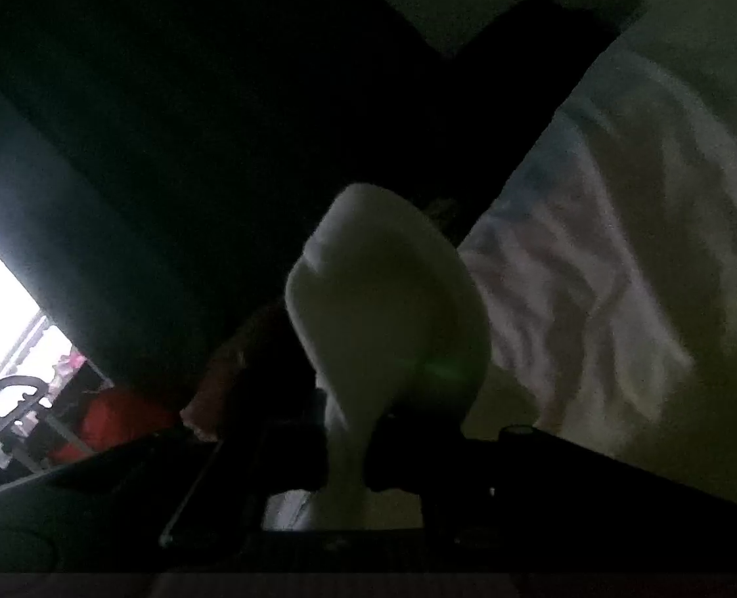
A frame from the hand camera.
1. Roughly how much farther back than the bed located at [625, 295] is point [524, 307]? A rough figure will do. Answer in a sentence.
The gap is 3 inches.
2. Are the camera and point [454, 228] separated by more than 100 inches? Reply YES or NO.
NO
3. Judging from the image, how far is point [39, 15] from the bed located at [625, 295]? A rough figure will do. Tell me briefly.
Estimated: 72 inches.
4. Of point [185, 208] and point [720, 346], which sits deeper in the scene? Answer in a sentence.
Point [185, 208] sits farther back.
